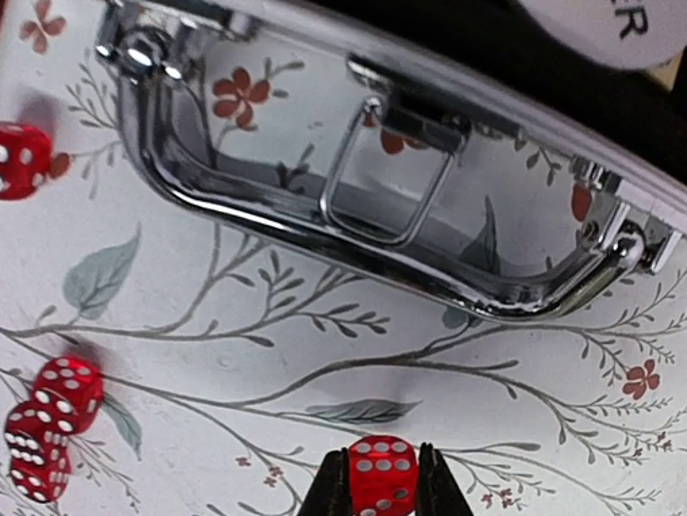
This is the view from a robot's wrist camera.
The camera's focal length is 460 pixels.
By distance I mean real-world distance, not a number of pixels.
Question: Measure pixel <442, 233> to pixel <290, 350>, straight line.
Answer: 1.8 inches.

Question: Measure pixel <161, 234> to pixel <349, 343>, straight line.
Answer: 2.0 inches.

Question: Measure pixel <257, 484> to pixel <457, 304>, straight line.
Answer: 3.2 inches.

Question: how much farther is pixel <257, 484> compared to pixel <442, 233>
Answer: 0.9 inches.

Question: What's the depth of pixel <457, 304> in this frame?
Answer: 3.9 inches.

